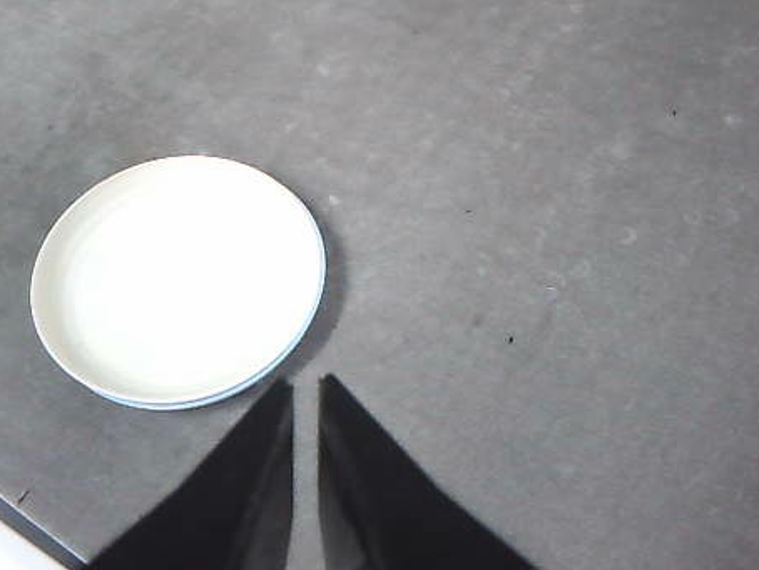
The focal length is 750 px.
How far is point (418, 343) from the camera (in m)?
0.500
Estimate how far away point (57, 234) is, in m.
0.555
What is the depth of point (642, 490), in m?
0.432
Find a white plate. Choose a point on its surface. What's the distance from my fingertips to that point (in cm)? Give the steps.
Where the fingertips would meet: pixel (308, 402), depth ≈ 12.3 cm
White plate: pixel (179, 274), depth ≈ 54.4 cm
Forward = object depth − fingertip depth = 54.4 − 12.3 = 42.1 cm
Right of the fingertips ≈ -9.0 cm
Down from the fingertips ≈ 0.9 cm
Straight-line distance = √(forward² + right² + down²) = √(42.1² + (-9.0)² + 0.9²) = 43.1 cm
